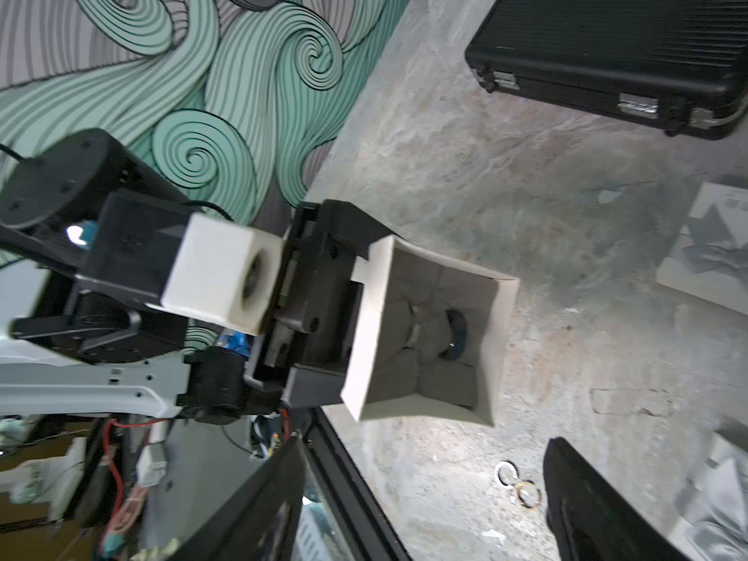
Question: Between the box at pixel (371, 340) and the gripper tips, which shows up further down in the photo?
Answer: the gripper tips

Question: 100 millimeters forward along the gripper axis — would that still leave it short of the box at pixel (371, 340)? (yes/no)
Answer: no

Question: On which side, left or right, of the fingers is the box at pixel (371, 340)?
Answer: left

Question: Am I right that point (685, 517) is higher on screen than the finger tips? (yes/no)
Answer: no

